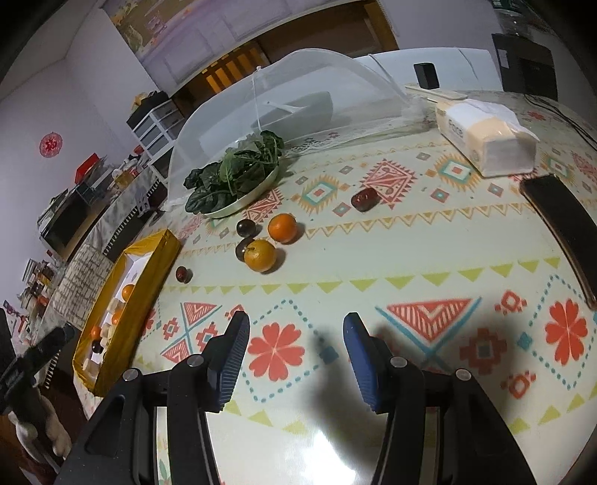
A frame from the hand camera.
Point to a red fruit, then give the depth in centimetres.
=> 364,199, 22 centimeters
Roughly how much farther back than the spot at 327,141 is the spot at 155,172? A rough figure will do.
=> 108 centimeters behind.
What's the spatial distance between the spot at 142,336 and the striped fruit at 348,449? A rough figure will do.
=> No striped fruit in view, so I can't say.
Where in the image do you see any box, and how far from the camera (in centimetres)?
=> 149,284, 31 centimeters
